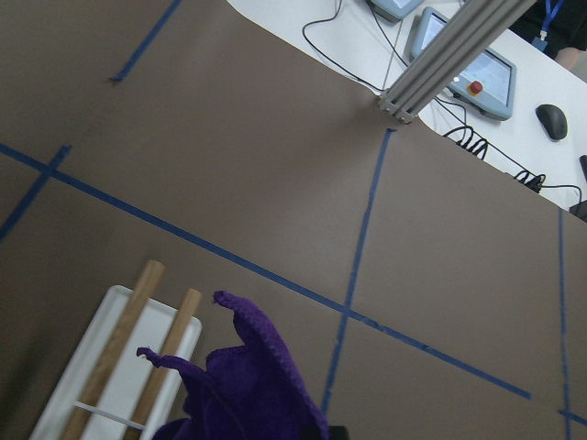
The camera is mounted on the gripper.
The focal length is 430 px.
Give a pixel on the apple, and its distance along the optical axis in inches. Can't see any apple.
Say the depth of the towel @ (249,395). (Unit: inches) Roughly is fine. 9
